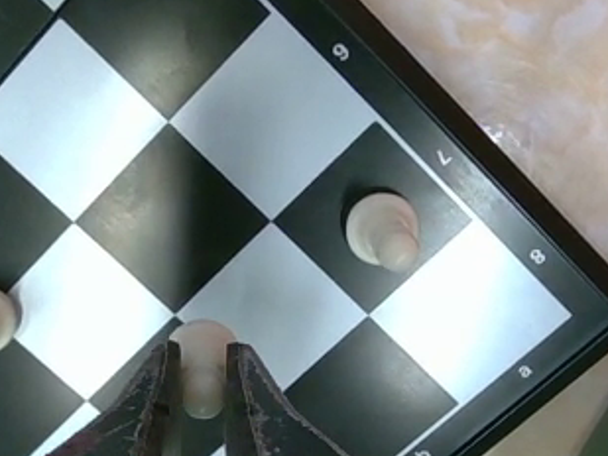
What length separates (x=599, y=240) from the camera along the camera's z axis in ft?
0.639

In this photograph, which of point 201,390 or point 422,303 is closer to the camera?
point 201,390

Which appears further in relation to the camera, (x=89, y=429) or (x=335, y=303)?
(x=335, y=303)

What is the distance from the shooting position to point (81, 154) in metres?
0.167

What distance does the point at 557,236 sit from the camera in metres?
0.177

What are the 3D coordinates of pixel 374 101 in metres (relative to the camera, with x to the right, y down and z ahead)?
(0.015, -0.027, 0.168)

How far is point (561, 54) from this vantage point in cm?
18.4

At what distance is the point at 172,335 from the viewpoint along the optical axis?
0.541ft

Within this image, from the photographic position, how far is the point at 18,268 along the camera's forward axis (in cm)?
17.2

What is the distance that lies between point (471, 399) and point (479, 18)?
8.8cm

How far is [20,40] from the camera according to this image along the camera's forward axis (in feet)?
0.525

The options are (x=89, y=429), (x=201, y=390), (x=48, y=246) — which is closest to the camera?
(x=89, y=429)

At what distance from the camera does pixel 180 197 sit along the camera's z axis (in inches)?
6.70

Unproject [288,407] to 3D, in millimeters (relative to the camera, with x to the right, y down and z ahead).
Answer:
(-2, 26, 109)

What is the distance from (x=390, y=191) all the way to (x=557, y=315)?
0.049 m

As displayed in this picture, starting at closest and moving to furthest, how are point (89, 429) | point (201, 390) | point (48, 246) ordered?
point (89, 429) → point (201, 390) → point (48, 246)

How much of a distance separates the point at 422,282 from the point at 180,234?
0.056 m

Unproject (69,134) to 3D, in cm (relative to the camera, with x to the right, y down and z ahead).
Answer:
(-5.1, -2.0, 16.5)

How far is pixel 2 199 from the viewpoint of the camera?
16.8 cm

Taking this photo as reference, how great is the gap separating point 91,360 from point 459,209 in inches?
3.61

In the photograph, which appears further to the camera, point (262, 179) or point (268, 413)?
point (262, 179)

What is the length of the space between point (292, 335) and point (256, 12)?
2.84 inches

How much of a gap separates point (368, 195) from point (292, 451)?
88 millimetres
